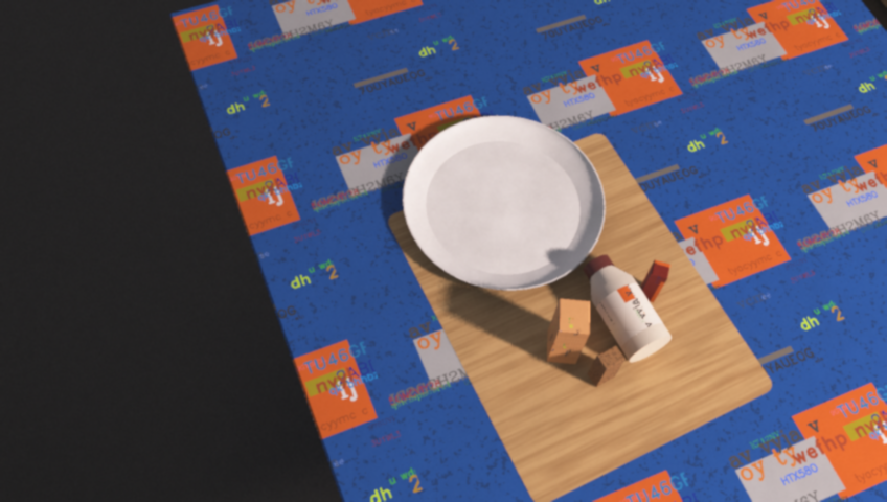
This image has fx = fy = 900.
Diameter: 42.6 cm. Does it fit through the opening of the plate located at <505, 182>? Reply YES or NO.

NO

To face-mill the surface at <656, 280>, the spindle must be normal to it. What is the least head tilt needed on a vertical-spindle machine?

roughly 89 degrees

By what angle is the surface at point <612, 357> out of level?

roughly 1 degree

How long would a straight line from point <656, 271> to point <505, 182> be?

roughly 20.3 cm

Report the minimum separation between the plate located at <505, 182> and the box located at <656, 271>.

roughly 6.1 cm

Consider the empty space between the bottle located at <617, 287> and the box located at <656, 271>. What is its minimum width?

roughly 0.5 cm

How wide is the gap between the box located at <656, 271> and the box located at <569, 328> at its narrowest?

roughly 8.0 cm

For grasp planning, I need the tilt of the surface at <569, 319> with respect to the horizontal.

roughly 0 degrees

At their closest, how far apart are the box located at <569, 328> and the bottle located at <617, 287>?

roughly 2.6 cm

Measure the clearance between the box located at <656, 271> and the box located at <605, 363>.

roughly 8.4 cm

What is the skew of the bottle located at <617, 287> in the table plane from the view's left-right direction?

roughly 64 degrees

